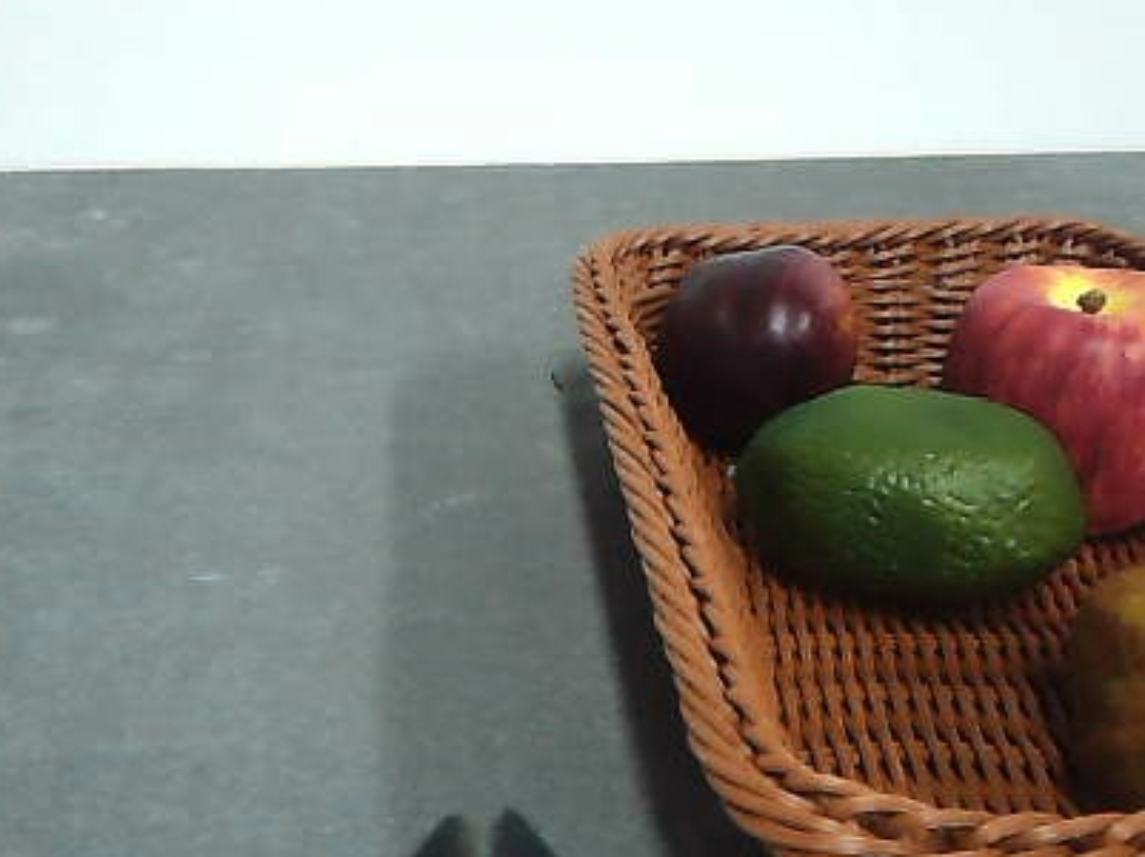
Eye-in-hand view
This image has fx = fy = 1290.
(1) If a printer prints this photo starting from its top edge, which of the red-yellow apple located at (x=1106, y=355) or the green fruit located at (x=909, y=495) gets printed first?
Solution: the red-yellow apple
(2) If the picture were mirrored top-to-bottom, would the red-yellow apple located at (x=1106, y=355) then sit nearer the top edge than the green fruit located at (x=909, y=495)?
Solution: no
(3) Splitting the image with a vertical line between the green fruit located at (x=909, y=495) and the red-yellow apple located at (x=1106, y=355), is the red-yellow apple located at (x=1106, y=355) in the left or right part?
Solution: right
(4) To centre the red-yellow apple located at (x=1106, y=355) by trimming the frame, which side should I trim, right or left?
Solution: left
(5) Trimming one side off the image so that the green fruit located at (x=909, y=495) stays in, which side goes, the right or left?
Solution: left
